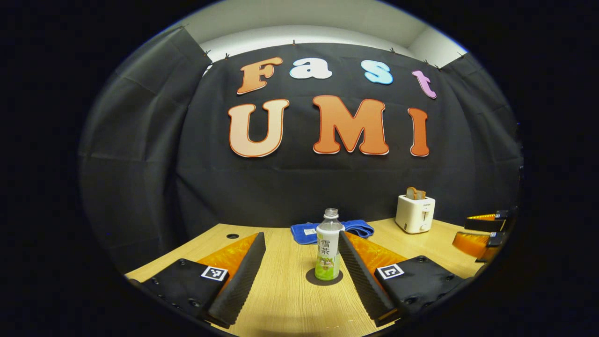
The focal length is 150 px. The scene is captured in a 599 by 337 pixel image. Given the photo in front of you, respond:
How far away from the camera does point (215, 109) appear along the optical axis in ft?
2.251

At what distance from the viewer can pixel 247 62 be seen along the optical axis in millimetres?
724

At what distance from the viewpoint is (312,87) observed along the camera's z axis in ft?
2.116

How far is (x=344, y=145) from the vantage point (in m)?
0.611

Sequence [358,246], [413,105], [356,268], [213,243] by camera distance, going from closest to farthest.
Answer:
1. [356,268]
2. [358,246]
3. [213,243]
4. [413,105]

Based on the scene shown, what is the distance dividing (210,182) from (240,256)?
26.74 inches

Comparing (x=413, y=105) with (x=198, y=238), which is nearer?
(x=198, y=238)

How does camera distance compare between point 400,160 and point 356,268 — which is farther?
point 400,160

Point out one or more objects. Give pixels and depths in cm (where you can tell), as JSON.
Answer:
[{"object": "dark round coaster", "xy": [324, 282], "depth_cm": 25.2}, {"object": "clear water bottle", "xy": [327, 248]}, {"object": "folded blue cloth", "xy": [355, 227], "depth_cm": 49.9}]

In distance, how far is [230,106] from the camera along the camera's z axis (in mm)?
683

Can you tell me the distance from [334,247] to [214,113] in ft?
2.873

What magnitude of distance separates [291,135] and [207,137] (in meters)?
0.451

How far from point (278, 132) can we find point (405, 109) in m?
0.696

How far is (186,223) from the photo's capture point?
62.2cm

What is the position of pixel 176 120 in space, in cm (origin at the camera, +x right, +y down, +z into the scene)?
(-70.4, -33.2, 59.3)

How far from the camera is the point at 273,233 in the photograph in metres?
0.590

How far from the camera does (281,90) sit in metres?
0.662

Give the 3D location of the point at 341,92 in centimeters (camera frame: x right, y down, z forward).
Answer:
(21.1, -43.9, 62.7)
